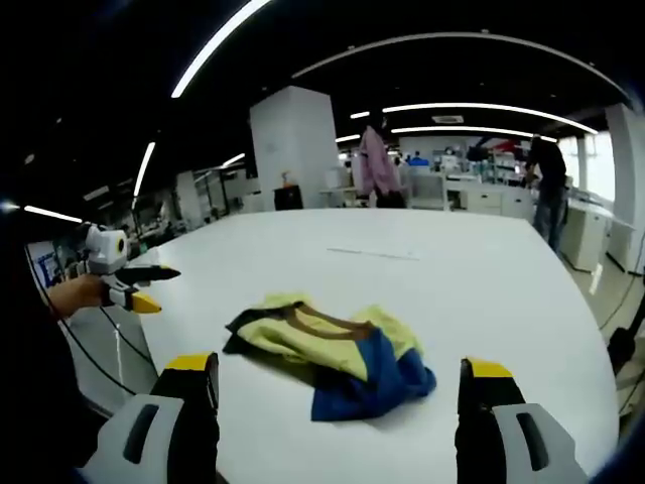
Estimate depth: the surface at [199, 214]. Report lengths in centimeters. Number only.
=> 472.7
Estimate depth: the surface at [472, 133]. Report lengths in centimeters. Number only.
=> 396.3
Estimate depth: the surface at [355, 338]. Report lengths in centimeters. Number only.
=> 25.7
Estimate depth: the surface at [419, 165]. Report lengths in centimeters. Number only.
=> 211.2
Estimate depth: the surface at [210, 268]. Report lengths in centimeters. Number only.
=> 67.0
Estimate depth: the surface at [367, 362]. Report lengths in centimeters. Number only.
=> 21.6
